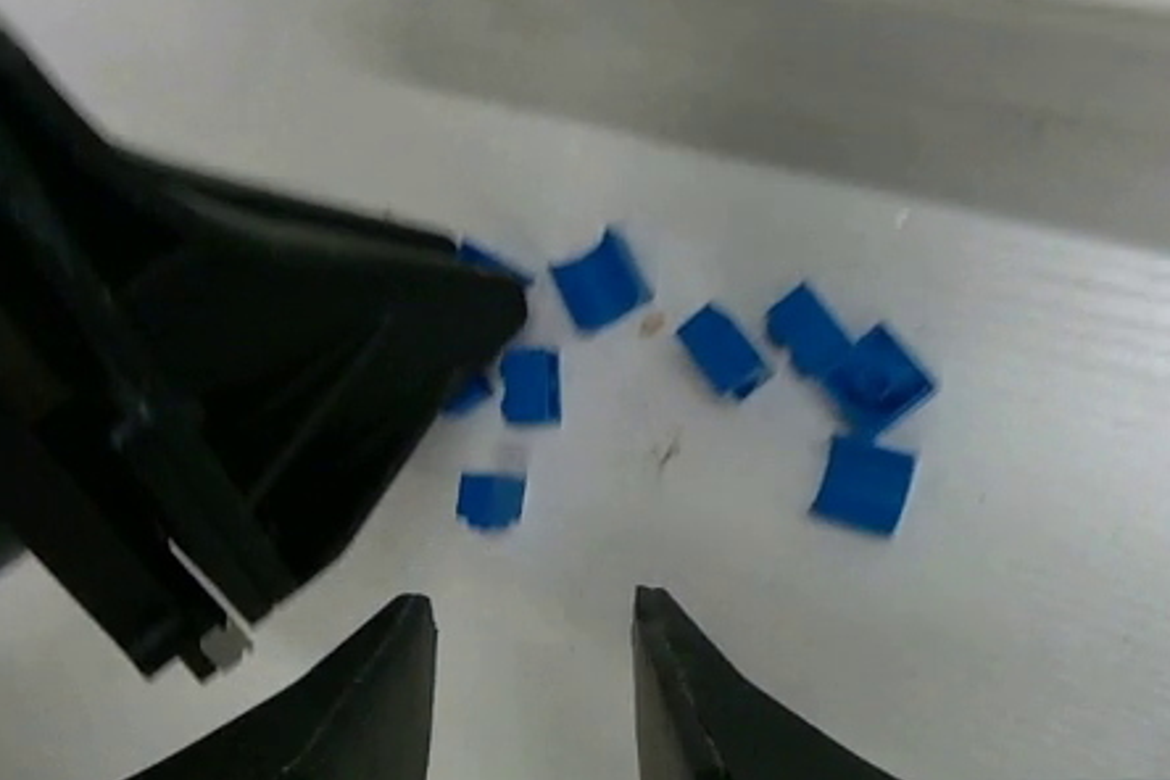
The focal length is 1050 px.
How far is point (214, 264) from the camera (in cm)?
15.2
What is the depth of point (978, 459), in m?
0.190
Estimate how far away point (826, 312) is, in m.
0.195
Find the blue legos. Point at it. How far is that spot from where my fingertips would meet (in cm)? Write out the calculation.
Where the fingertips would meet: pixel (532, 614), depth: about 14.9 cm
Blue legos: pixel (865, 483), depth: about 19.4 cm
Ahead = object depth - fingertip depth = 19.4 - 14.9 = 4.5 cm
Right of the fingertips: about 6.0 cm
Down from the fingertips: about -1.8 cm
Total distance = sqrt(ahead^2 + right^2 + down^2) = sqrt(4.5^2 + 6.0^2 + (-1.8)^2) = 7.7 cm
